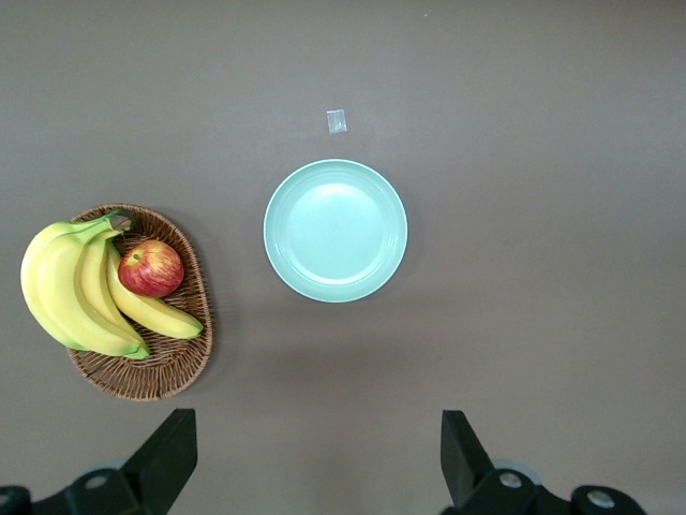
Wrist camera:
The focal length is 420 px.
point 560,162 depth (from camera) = 59 centimeters
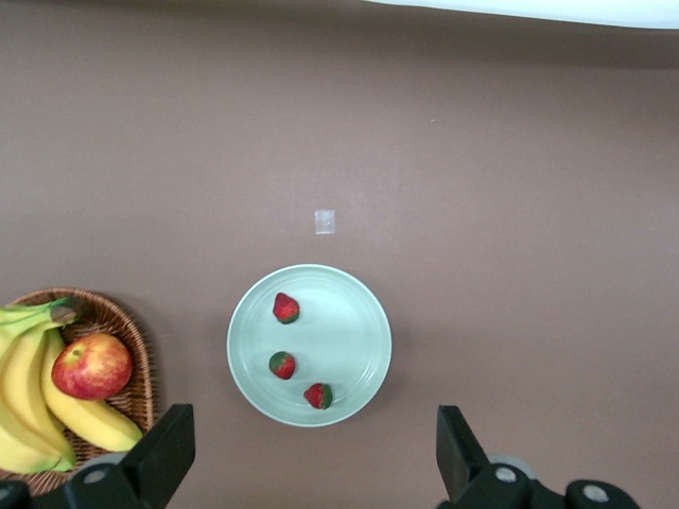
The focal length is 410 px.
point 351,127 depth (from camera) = 52 centimeters
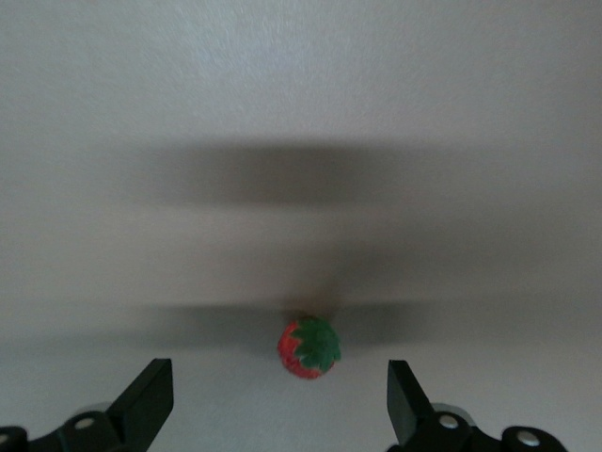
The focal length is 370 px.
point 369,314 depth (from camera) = 21 centimeters
